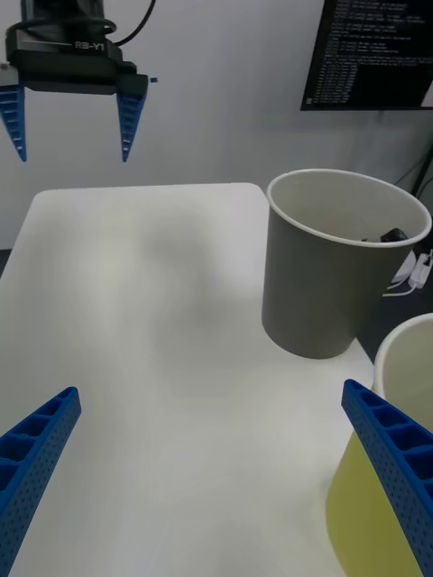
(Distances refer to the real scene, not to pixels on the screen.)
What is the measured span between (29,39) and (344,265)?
415mm

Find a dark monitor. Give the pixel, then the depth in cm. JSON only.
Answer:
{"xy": [374, 54], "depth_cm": 135.8}

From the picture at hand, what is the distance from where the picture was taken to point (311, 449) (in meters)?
0.441

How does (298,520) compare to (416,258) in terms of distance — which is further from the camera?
(416,258)

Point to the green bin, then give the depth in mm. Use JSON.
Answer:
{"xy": [356, 518], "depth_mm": 295}

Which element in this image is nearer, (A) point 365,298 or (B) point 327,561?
(B) point 327,561

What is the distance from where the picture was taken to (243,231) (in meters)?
0.827

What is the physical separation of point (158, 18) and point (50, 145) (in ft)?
2.333

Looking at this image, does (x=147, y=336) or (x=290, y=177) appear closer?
(x=290, y=177)

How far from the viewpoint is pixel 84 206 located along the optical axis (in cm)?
87.1

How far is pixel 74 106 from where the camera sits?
153.8cm

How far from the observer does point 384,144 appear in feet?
6.552

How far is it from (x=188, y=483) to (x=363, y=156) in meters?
2.103

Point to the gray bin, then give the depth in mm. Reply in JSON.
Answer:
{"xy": [312, 288], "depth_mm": 451}

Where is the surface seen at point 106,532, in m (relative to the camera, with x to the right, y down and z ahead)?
(-0.109, 0.249, 0.361)

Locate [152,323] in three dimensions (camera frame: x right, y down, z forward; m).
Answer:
(-0.100, 0.053, 0.591)

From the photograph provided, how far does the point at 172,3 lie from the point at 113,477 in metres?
1.666

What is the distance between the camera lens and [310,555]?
1.166 feet

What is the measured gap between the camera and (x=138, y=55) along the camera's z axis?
1.466m

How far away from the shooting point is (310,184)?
0.538 metres
